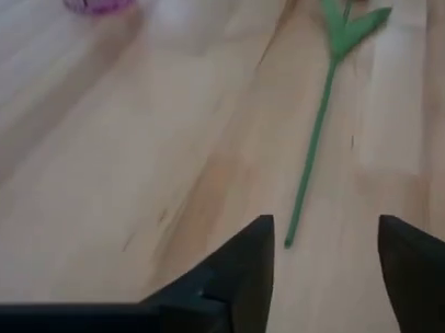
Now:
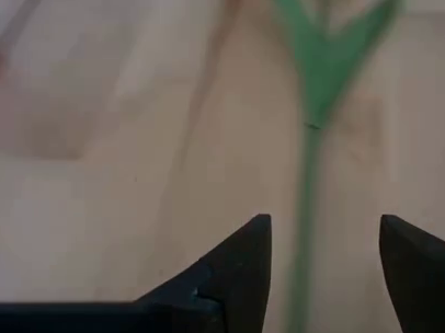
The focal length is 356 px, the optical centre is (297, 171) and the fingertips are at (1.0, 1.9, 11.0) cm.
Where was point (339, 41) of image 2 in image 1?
[355, 22]
